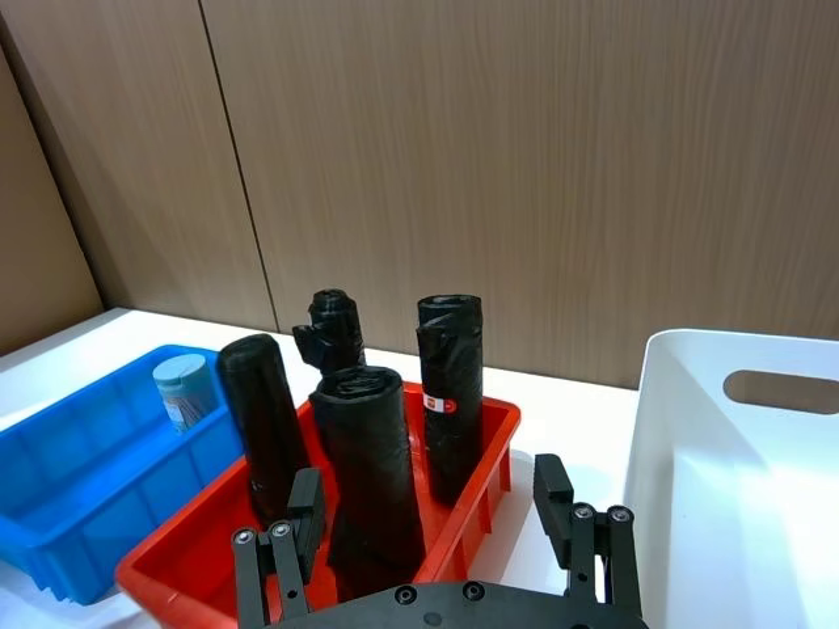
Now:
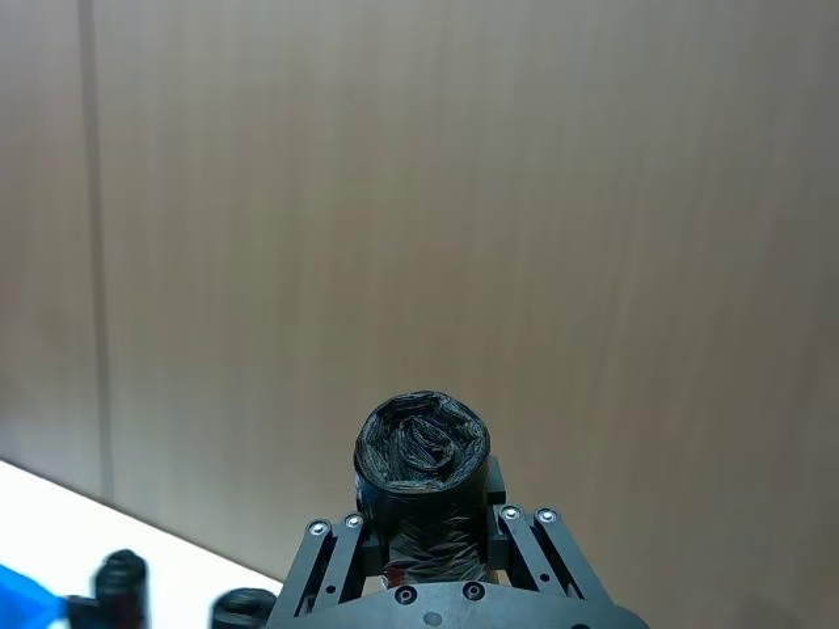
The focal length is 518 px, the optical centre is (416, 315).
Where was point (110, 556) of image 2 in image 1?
[320, 295]
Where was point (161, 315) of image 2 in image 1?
[293, 133]
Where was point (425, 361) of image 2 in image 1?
[562, 90]
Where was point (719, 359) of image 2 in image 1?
out of view
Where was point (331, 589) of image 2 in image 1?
on the gripper
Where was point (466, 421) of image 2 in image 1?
moved
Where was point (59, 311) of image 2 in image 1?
[200, 162]
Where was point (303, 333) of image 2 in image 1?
[433, 103]
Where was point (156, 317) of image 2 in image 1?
[289, 137]
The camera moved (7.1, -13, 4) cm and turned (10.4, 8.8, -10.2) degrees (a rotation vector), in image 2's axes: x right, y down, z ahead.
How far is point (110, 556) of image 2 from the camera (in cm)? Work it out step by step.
In image 1: (320, 295)
Lens distortion: small
Without the rotation = (320, 295) rotated by (-10.4, -8.8, 10.2) degrees = (231, 365)
Disparity in y = 365 − 556 = -191 px
Pixels from centre = 365 − 315 = 50 px
Depth = (focal length × move down − pixels from centre × move ahead) / disparity = (518 × (-13) − 50 × 4) / (-191) = (-6734 − 200) / (-191) = -6934 / (-191) = 36.3 cm
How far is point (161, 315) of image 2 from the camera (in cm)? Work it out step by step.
In image 1: (293, 133)
Lens distortion: small
Without the rotation = (293, 133) rotated by (-10.4, -8.8, 10.2) degrees = (240, 202)
Disparity in y = 202 − 315 = -113 px
Pixels from centre = 202 − 315 = -113 px
Depth = (focal length × move down − pixels from centre × move ahead) / disparity = (518 × (-13) − (-113) × 4) / (-113) = (-6734 − (-452)) / (-113) = -6282 / (-113) = 55.6 cm
